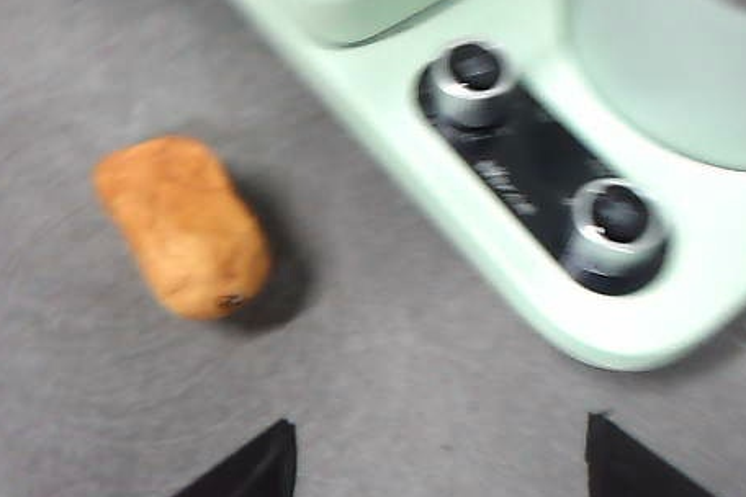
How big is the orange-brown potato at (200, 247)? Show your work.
Real size ≈ 8.2 cm
Endpoints: (141, 143), (235, 309)
Size in the image = sqrt((235 - 141)^2 + (309 - 143)^2) = 191 px
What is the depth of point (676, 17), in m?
0.263
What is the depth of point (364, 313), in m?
0.331
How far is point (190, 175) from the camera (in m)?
0.304
